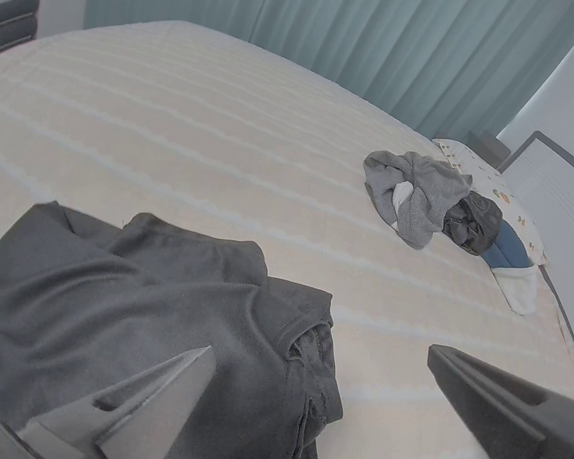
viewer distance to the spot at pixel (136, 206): 0.224 metres
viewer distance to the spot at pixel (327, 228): 0.307 metres
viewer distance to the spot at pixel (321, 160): 0.422 metres
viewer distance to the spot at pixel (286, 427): 0.137 metres
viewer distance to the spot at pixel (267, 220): 0.277 metres
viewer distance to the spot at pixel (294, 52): 1.236 metres
